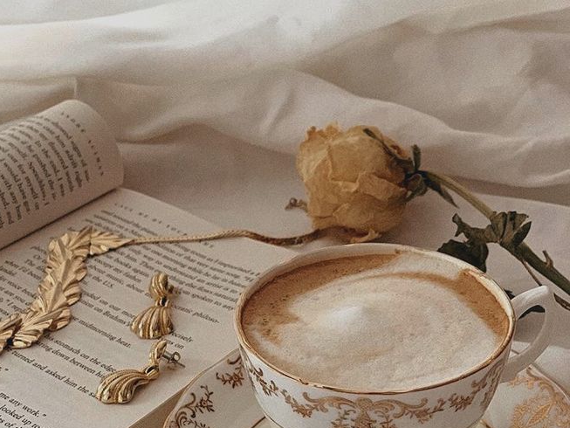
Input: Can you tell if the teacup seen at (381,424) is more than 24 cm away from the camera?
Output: yep
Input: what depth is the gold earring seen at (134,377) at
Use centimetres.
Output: 54.2 cm
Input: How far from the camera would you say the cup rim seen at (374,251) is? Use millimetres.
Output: 517 mm
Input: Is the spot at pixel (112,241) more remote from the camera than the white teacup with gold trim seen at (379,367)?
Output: yep
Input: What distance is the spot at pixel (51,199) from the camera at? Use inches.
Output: 26.3 in
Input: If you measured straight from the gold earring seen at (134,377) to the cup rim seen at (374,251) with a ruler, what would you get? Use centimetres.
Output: 9.7 cm
